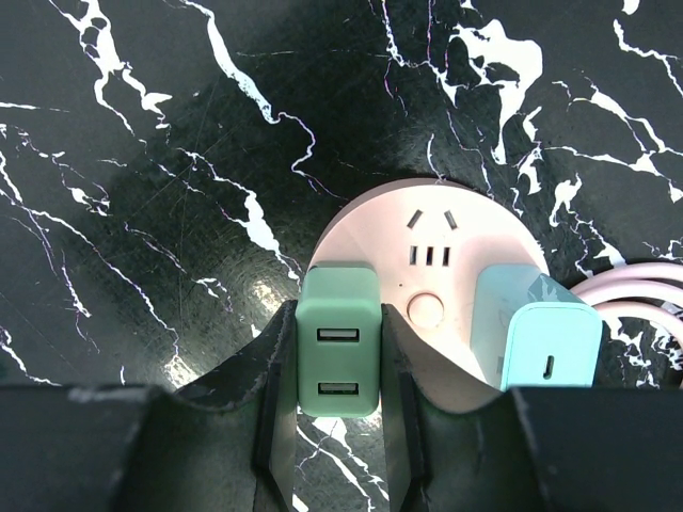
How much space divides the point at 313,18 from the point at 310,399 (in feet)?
0.501

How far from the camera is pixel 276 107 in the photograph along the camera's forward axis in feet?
0.582

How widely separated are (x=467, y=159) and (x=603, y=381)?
0.130 meters

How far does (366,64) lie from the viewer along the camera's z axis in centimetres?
17.2

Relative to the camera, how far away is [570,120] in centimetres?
17.4

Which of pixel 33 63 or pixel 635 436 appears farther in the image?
pixel 33 63

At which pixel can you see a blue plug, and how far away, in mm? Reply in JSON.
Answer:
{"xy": [550, 347], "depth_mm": 124}

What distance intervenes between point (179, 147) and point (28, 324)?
4.83 inches

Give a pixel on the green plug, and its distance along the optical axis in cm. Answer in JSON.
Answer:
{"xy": [338, 352], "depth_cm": 12.0}

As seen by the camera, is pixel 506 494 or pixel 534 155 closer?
pixel 506 494

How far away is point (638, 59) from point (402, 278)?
131 millimetres

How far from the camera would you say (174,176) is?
187mm

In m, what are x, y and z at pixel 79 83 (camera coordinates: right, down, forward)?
(-0.115, -0.076, 0.178)

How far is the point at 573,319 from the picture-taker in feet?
0.398

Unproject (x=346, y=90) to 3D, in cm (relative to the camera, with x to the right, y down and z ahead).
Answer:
(0.0, -7.1, 17.5)

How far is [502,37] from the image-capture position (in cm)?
16.7

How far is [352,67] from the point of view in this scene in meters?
0.172

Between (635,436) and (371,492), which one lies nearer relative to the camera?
(635,436)

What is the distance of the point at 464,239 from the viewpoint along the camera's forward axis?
0.160m

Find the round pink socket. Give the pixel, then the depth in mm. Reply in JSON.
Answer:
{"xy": [427, 229], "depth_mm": 160}
